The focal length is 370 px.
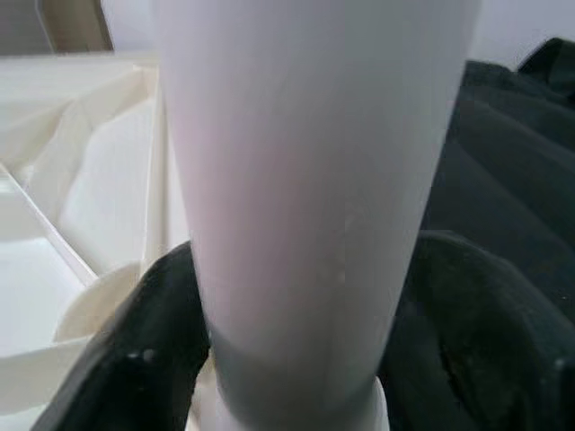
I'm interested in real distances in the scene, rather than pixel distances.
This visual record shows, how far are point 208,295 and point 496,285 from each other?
0.164 ft

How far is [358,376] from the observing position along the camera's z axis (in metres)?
0.063

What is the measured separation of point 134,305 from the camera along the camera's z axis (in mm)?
62

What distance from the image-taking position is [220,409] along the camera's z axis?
0.082 meters

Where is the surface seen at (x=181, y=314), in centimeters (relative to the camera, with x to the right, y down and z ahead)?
(-1.8, 1.8, 6.3)

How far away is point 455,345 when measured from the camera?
67 mm

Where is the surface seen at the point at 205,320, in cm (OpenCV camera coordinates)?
(-1.5, 2.0, 6.7)

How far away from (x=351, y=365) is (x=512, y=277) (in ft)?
0.108

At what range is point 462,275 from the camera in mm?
68

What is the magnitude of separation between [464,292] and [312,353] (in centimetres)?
3.1

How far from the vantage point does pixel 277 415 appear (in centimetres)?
6.8

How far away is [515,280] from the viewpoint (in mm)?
64

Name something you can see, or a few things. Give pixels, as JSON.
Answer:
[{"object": "leg", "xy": [305, 197]}]

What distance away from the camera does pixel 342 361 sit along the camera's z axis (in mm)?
60
